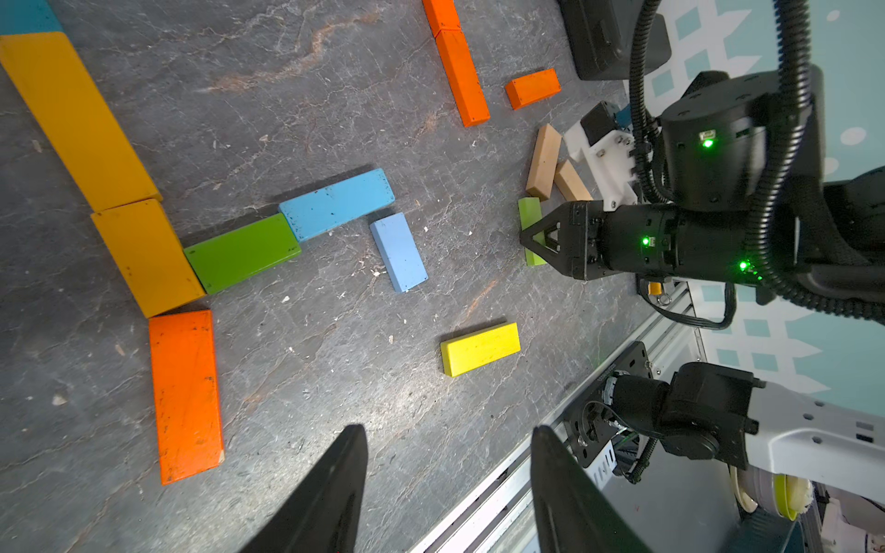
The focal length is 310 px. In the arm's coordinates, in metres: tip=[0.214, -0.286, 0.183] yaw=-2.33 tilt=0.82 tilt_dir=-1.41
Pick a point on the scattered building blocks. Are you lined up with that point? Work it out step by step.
Scattered building blocks: at (337, 203)
Where the gripper would land, going straight down: (325, 368)
Gap right in the picture ≈ -0.001 m
Gap up in the picture ≈ 0.117 m
Picture right, in the arm's axes = (cos(yaw), sin(yaw)) = (cos(-2.33), sin(-2.33)) = (-0.688, -0.725)
Picture up, in the arm's axes = (-sin(yaw), cos(yaw)) = (0.725, -0.688)
Move = gap right · picture right + gap up · picture up = -0.001 · (-0.688, -0.725) + 0.117 · (0.725, -0.688) = (0.086, -0.080) m
New position = tip + move = (0.214, -0.286) + (0.086, -0.080) = (0.300, -0.366) m
Distance to move = √(0.086² + (-0.080)²) = 0.117 m
Lined up (within 0.02 m)? 0.117 ≥ 0.02, so no
